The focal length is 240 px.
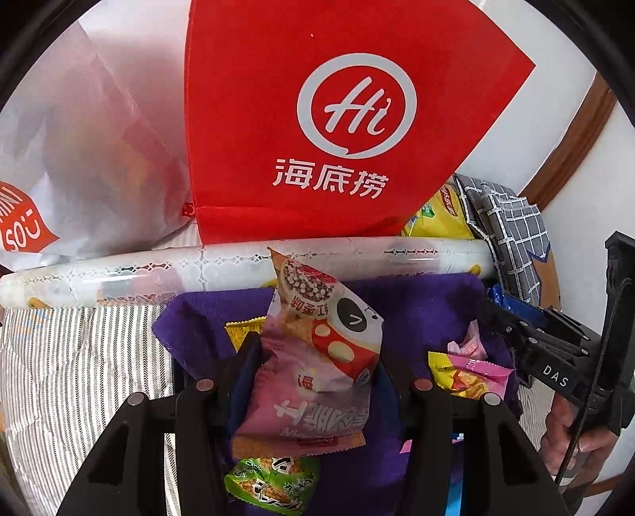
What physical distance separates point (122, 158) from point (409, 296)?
286mm

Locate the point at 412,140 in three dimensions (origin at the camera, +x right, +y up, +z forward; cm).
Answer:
(7.7, 10.5, 15.6)

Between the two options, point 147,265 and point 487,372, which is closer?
point 147,265

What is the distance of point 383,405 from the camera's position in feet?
0.253

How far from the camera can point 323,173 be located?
179 millimetres

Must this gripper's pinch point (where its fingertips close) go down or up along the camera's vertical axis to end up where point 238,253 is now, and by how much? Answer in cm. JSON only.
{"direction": "up", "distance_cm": 5.1}

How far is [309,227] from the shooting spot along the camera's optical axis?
0.229m

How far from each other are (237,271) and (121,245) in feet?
0.355

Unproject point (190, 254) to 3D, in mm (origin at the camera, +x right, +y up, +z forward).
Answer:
(-90, 16, 163)

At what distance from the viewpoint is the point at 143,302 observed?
6.25 inches

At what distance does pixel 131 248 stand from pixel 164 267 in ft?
0.181

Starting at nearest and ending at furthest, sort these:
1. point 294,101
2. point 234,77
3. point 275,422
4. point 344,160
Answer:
1. point 275,422
2. point 234,77
3. point 294,101
4. point 344,160

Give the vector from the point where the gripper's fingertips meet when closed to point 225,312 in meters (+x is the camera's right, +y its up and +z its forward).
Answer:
(-0.066, 0.008, 0.044)

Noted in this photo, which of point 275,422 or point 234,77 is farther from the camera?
point 234,77

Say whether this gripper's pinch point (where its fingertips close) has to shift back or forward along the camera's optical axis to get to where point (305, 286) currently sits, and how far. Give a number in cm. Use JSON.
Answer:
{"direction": "back", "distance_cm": 3.2}

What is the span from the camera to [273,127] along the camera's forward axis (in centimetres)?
13.8

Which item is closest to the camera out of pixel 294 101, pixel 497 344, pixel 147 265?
pixel 294 101

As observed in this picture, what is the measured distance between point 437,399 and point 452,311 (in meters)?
0.222

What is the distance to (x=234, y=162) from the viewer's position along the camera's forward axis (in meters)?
0.157

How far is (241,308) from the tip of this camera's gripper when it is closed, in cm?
7.2

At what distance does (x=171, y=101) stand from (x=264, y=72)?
135 millimetres

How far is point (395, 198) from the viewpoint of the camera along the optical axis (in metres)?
0.213

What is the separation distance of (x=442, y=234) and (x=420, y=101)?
19.6 cm

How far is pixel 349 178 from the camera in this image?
187 mm

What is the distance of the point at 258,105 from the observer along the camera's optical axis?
0.121 metres

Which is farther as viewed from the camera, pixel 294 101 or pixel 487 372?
pixel 487 372

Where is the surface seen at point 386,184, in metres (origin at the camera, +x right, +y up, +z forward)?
(0.064, 0.080, 0.196)
